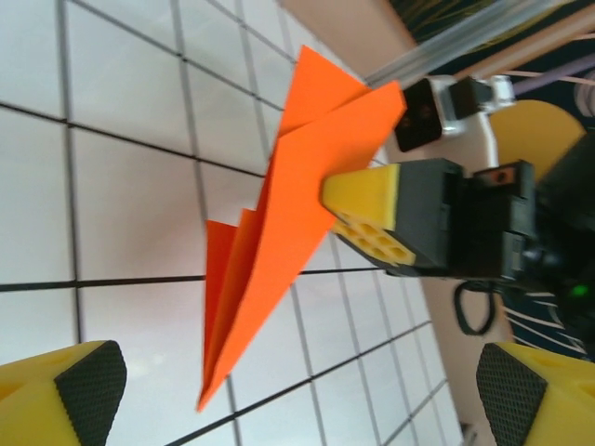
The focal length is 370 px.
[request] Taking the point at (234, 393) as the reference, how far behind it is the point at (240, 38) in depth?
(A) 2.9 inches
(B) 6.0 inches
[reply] (B)
